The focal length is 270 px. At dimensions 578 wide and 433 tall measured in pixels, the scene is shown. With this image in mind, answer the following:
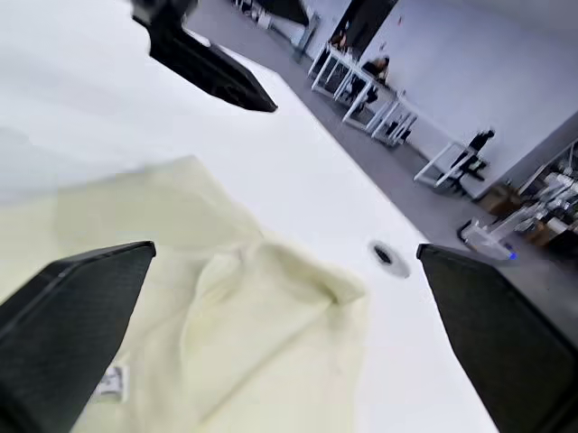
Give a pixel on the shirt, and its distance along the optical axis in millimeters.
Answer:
[181, 262], 184 millimeters

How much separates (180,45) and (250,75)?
0.051 m

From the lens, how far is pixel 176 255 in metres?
0.186

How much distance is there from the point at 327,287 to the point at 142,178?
0.181m

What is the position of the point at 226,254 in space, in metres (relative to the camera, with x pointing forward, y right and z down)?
(0.208, -0.047, 0.017)

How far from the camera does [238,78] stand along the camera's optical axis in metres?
0.177

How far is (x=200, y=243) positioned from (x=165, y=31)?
14.3 cm

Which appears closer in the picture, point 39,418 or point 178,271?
point 39,418

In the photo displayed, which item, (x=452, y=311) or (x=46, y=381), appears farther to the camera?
(x=452, y=311)

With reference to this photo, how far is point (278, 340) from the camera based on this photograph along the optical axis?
182mm

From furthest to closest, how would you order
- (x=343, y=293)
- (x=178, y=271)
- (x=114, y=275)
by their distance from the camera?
1. (x=343, y=293)
2. (x=178, y=271)
3. (x=114, y=275)

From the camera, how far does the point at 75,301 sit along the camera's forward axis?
60 millimetres

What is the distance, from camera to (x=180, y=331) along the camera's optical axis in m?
0.151

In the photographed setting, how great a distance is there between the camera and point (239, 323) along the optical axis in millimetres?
175

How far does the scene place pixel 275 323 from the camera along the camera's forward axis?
189 millimetres

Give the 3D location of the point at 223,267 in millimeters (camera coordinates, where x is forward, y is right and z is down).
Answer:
(198, -46, 26)

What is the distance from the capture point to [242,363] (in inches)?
6.22

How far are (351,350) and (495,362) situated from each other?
0.161 metres
